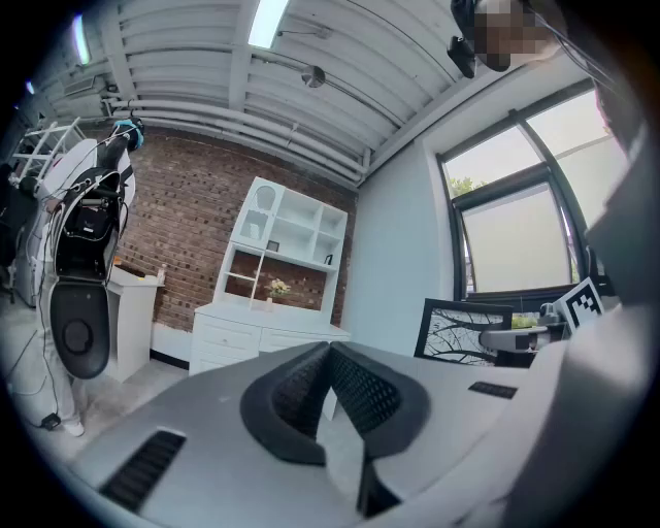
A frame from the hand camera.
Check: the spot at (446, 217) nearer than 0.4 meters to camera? No
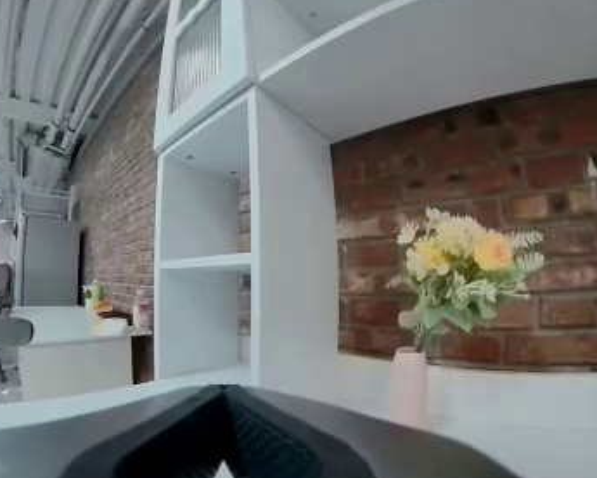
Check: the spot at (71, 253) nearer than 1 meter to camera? No
